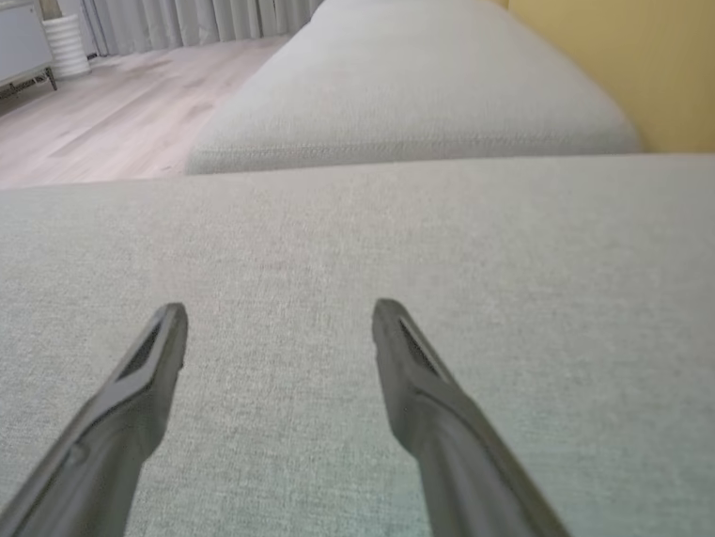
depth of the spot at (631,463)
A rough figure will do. Approx. 167 mm.
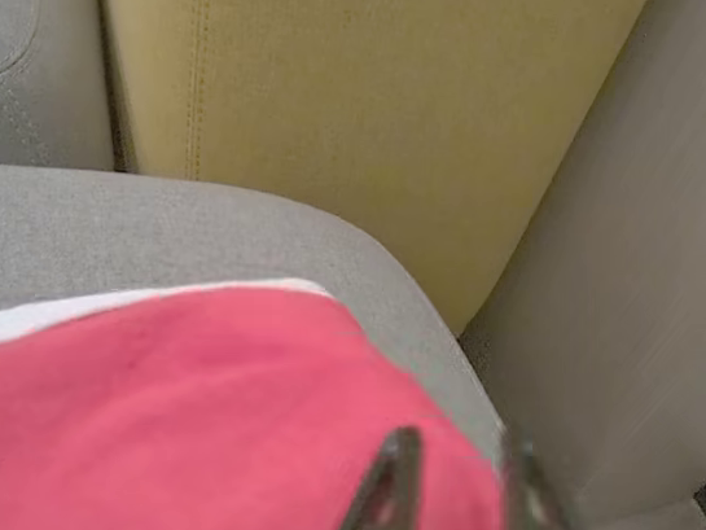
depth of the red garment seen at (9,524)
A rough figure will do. Approx. 167 mm.
